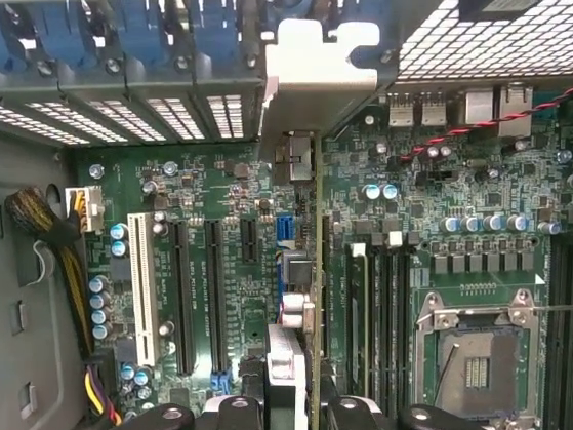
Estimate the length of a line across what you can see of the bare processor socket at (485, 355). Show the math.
True size: about 7.6 cm
Endpoints: (416, 355), (537, 355)
Size in the image = 537 - 416 = 121 px
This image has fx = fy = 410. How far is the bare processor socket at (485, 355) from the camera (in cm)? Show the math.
Distance = focal length * true size / size in the image = 410 * 7.6 / 121 = 25.8 cm
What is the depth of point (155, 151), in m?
0.23
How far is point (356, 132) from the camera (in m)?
0.23
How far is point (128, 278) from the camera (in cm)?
23.0
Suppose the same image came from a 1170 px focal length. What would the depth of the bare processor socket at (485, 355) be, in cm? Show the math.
Distance = focal length * true size / size in the image = 1170 * 7.6 / 121 = 73.5 cm
